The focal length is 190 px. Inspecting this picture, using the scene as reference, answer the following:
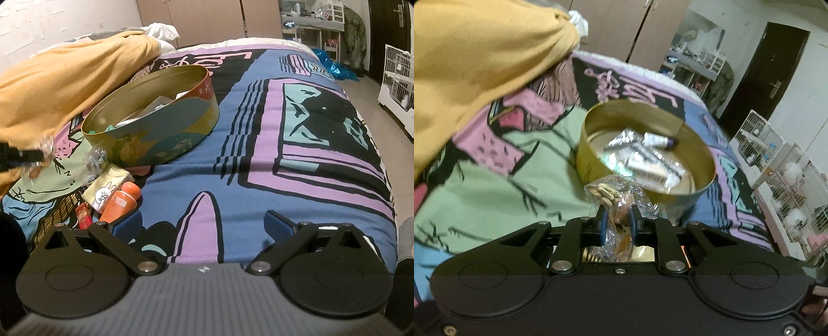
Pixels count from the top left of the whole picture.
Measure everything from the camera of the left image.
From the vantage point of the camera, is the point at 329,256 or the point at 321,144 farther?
the point at 321,144

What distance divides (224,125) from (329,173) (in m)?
0.192

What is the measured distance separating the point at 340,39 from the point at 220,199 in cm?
278.1

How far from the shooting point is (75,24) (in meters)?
1.018

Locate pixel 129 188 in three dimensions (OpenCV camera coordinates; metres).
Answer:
(-0.100, 0.032, 0.240)

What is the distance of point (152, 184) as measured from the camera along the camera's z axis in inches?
10.50

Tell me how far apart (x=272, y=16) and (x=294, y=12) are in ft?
1.868

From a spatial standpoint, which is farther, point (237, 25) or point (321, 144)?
point (237, 25)

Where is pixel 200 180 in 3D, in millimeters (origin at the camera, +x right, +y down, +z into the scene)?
(-6, 21, 251)

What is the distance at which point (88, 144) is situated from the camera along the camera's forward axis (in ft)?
1.334

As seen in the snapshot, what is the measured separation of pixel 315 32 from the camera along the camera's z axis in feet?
5.640

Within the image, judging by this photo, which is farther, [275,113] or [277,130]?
[275,113]

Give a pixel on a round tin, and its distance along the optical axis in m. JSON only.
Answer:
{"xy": [160, 134], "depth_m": 0.269}

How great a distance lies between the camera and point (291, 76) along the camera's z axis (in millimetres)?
417

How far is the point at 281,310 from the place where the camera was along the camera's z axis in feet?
0.111

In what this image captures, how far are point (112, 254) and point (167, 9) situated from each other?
98.51 inches

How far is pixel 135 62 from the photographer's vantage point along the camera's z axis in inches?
28.29

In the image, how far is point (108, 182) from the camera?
255 millimetres
